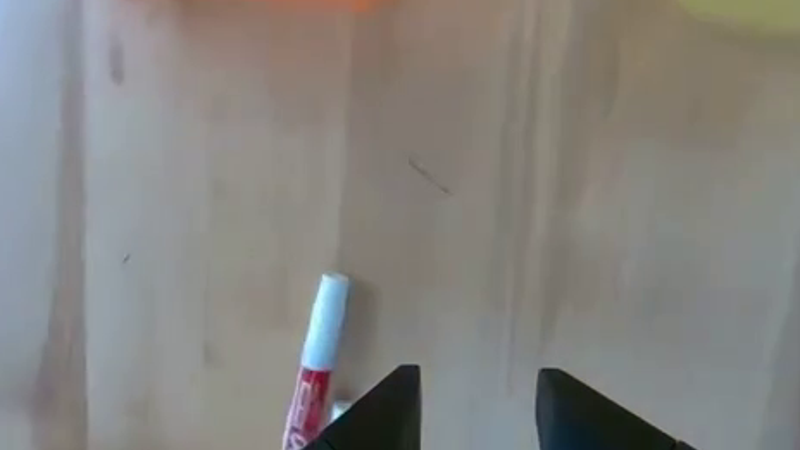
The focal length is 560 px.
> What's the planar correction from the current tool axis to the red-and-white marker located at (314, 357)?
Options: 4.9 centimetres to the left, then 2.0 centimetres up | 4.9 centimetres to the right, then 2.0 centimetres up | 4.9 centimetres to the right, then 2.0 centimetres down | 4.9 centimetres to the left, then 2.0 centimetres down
4.9 centimetres to the left, then 2.0 centimetres down
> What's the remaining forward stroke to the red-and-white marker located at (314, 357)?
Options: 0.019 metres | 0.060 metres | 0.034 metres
0.060 metres
